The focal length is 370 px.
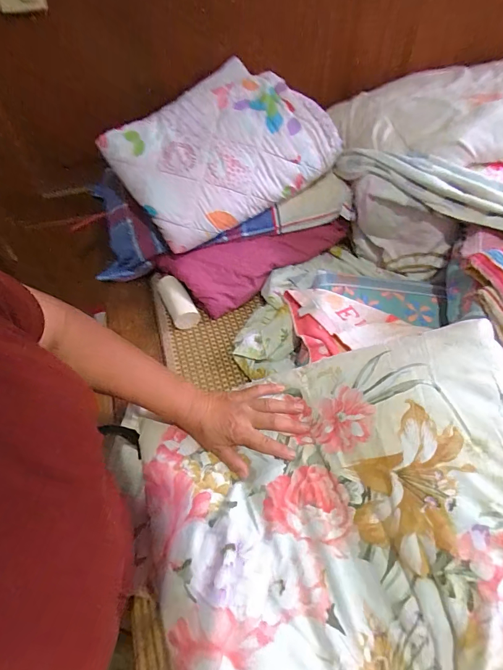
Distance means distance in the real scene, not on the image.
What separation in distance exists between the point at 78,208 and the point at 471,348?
1012mm

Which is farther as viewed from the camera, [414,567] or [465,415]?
[465,415]

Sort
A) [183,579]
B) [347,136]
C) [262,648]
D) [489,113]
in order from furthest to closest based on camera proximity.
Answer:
[347,136] → [489,113] → [183,579] → [262,648]

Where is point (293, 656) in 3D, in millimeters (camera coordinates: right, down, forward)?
(42, 321, 369)

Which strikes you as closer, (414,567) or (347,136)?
(414,567)

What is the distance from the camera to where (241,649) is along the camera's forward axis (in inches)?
14.56

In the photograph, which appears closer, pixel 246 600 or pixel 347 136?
pixel 246 600

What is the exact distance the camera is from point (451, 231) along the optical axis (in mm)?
739

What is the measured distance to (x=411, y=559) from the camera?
37.7cm

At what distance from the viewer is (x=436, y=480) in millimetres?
391

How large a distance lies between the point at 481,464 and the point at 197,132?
0.772 meters

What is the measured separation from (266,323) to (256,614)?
20.47 inches

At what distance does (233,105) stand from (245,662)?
36.61 inches

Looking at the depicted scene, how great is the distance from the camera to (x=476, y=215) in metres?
0.690

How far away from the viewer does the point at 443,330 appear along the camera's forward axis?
0.517 metres

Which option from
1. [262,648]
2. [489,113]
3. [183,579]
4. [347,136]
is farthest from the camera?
[347,136]

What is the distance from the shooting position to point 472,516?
369 mm

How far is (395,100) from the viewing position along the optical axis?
83.6 centimetres

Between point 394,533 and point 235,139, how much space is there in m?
0.746

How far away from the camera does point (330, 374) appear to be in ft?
1.672

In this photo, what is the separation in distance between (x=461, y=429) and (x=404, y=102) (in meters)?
0.759

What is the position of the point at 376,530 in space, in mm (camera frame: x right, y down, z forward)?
(136, 214, 404)

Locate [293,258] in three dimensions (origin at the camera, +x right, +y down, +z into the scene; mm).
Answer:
(100, -180, 873)
